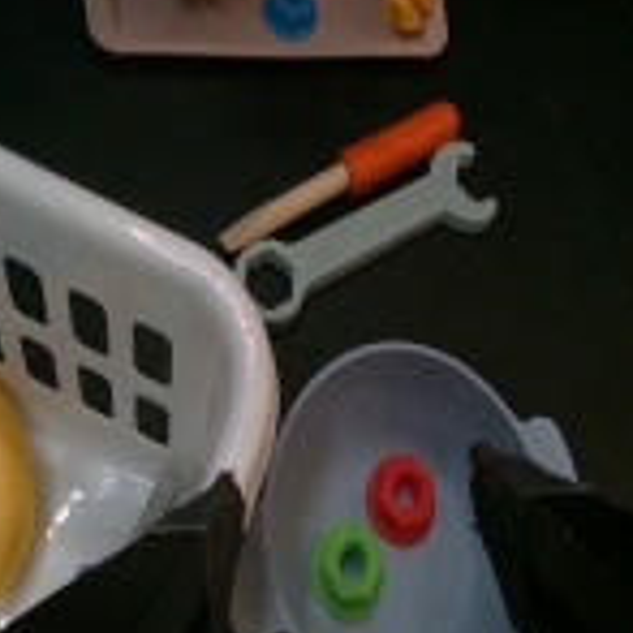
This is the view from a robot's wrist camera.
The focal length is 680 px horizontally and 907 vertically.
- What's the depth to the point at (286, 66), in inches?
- 16.3in
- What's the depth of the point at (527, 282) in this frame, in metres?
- 0.384m
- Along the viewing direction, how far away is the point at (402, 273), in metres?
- 0.374m
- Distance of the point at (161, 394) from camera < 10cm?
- No
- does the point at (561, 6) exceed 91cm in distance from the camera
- No
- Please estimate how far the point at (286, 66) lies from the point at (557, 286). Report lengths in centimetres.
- 18.7cm
